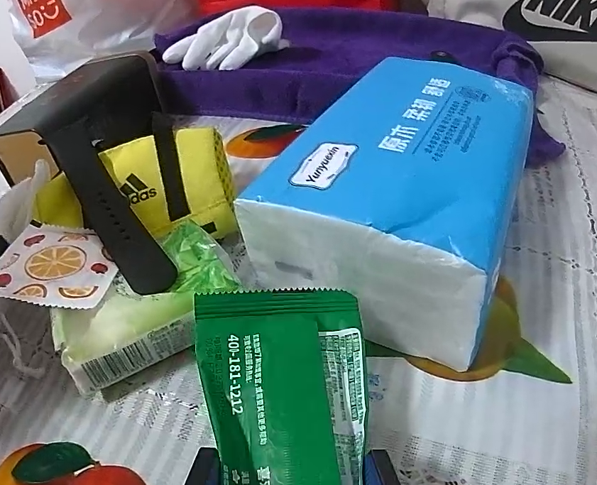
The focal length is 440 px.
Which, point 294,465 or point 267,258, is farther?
point 267,258

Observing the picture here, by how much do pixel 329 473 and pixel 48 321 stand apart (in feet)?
0.538

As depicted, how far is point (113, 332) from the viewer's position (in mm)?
148

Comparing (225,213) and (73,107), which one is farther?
(73,107)

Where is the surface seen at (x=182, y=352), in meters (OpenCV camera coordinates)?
(-0.047, 0.043, 0.168)

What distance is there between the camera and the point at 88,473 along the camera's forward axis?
13.2cm

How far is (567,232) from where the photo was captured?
0.200m

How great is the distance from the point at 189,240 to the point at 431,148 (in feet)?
0.351

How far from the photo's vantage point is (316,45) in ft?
1.396

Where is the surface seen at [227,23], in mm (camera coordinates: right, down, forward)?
(-64, -212, 376)

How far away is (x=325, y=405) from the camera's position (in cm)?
11.7

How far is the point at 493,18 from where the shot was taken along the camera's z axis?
1.207 ft

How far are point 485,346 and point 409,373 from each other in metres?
0.034

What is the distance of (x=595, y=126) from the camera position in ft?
0.957

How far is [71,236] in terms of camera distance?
0.194m

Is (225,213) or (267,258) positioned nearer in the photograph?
(267,258)

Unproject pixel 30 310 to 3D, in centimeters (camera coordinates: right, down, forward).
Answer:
(-14.4, 2.9, 20.1)

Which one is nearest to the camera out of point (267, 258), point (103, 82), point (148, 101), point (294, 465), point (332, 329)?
point (294, 465)

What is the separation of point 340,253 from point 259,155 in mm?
154

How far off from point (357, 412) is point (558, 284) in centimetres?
12.2

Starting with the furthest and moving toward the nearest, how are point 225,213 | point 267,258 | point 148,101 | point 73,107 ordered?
point 148,101 > point 73,107 > point 225,213 > point 267,258

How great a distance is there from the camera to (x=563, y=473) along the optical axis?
0.113 meters

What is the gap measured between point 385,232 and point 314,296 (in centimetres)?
3.4
